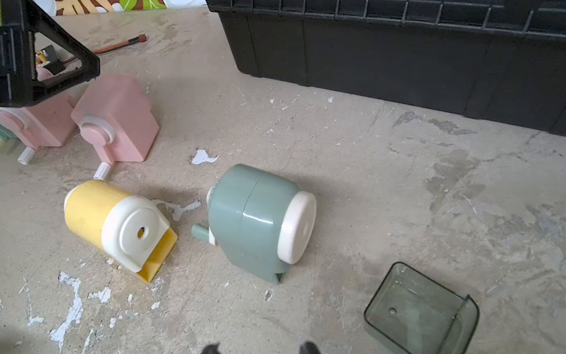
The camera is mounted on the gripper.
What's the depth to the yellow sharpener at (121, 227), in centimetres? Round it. About 22 cm
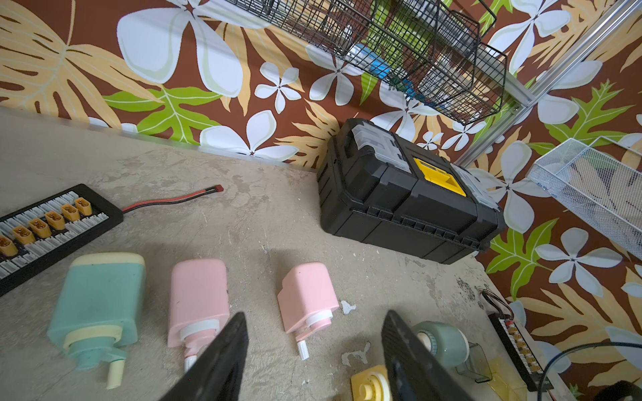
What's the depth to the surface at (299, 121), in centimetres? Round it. About 53 cm
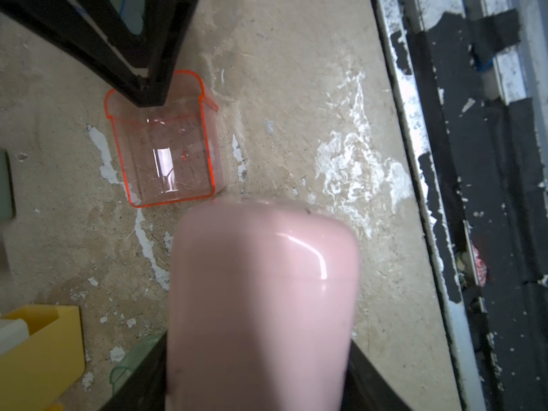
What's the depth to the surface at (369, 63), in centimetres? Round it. About 13 cm
